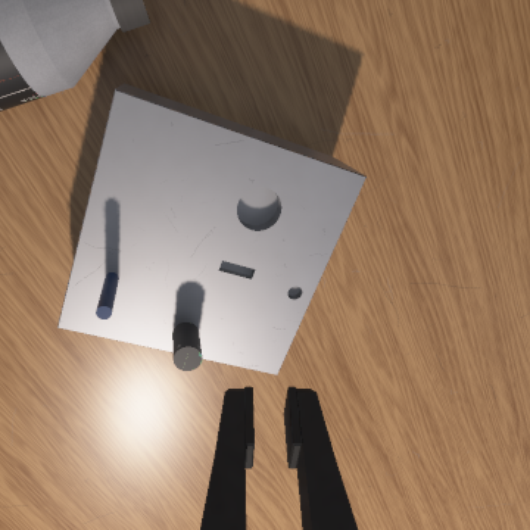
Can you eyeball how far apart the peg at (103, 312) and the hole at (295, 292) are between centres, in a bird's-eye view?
9.5 cm

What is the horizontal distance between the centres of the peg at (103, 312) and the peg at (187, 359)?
5.0 cm

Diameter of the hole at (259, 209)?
2.2 cm

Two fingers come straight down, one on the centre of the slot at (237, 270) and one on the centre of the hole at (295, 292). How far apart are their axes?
3.5 cm

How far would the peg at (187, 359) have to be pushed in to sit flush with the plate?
2.4 cm

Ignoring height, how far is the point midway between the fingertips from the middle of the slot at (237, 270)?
1.7 cm

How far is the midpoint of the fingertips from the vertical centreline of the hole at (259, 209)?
2.6 cm

